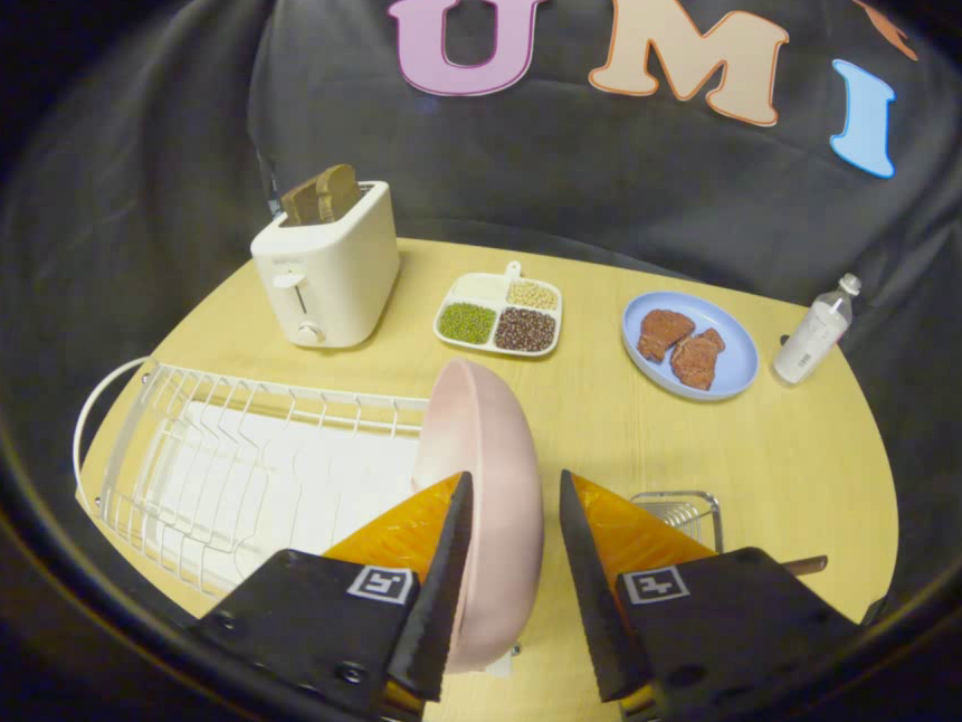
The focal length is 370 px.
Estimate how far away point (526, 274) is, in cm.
57.1
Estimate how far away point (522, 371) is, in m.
0.42
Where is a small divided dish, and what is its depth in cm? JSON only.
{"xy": [499, 313], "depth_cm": 47.8}
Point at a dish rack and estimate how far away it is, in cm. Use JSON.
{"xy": [256, 466], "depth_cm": 26.9}
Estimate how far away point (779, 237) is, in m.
0.58
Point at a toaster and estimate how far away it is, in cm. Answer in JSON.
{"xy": [325, 263], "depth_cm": 33.5}
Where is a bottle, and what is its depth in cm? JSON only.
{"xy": [827, 321], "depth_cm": 34.8}
